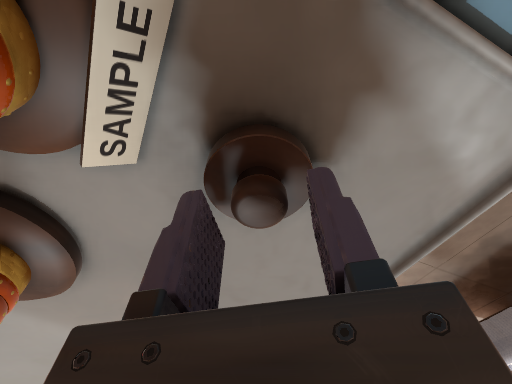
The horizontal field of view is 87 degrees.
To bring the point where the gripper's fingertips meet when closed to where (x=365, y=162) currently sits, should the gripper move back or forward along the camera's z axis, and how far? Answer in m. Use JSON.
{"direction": "forward", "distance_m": 0.020}

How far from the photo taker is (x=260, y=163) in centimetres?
13.7

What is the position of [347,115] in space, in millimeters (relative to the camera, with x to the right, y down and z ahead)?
(45, -38, 134)

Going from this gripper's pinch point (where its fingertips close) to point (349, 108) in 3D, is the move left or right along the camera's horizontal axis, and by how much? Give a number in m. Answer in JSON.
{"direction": "right", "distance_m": 0.043}

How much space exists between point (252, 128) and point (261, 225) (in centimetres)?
4.8

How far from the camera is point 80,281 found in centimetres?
22.0

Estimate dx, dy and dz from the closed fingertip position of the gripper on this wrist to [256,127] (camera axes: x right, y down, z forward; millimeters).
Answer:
(-2, -40, 2)

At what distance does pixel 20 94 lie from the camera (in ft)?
0.320

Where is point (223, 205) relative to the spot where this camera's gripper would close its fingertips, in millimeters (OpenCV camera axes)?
(-21, -1, 23)

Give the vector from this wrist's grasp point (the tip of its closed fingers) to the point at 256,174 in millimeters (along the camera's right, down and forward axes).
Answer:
(-2, -17, -2)

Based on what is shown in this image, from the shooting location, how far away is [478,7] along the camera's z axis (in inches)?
4.41

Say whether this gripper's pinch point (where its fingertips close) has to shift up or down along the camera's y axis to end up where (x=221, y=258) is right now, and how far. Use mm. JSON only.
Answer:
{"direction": "down", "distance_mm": 24}

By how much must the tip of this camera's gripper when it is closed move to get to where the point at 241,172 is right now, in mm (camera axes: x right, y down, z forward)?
(-10, -19, 9)

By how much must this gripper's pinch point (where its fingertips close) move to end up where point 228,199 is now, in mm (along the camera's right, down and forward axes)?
(-18, -5, 21)

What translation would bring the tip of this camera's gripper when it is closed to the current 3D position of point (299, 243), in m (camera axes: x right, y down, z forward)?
(0.028, 0.028, 0.062)

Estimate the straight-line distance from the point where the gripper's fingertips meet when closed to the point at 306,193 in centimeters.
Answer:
3.2

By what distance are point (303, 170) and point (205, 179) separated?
5.1 centimetres

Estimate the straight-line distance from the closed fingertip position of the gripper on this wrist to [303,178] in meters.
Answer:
0.030

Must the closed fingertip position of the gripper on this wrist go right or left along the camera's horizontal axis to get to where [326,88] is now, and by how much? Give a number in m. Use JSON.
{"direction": "right", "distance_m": 0.030}

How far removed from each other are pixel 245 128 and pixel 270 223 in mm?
48
